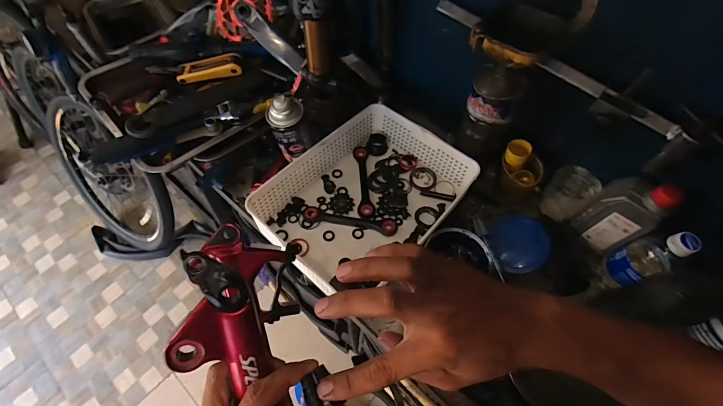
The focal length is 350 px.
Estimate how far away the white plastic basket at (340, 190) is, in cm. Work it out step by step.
Edges: (297, 267), (457, 149)
Physical size ≈ 34.8 cm
Apparent size = √((457 - 297)² + (267 - 149)²) = 199 px
Distance = focal length · physical size / apparent size = 350 · 34.8 / 199 = 61.2 cm
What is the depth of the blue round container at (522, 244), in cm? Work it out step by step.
Edges: (487, 243), (551, 243)
Physical size ≈ 11.3 cm
Apparent size = 551 - 487 = 64 px
Distance = focal length · physical size / apparent size = 350 · 11.3 / 64 = 61.8 cm
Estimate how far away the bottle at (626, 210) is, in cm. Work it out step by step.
Edges: (595, 251), (666, 184)
Physical size ≈ 15.3 cm
Apparent size = √((666 - 595)² + (251 - 184)²) = 98 px
Distance = focal length · physical size / apparent size = 350 · 15.3 / 98 = 54.6 cm
